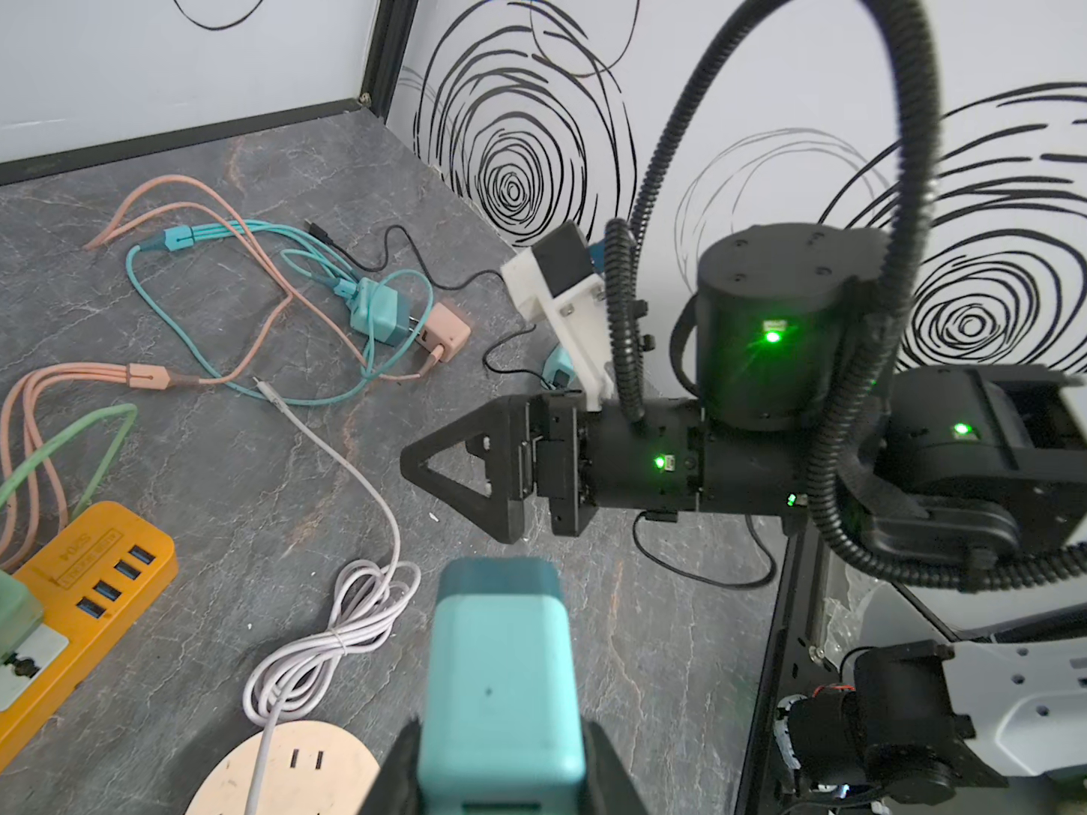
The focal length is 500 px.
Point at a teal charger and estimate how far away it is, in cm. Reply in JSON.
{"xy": [500, 754], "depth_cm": 7.6}
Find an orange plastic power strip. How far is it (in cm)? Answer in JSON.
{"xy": [85, 554], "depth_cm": 26.0}
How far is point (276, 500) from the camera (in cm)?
34.7
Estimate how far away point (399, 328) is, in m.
0.436
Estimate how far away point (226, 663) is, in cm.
29.1
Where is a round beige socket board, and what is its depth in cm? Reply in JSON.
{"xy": [320, 776], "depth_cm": 26.2}
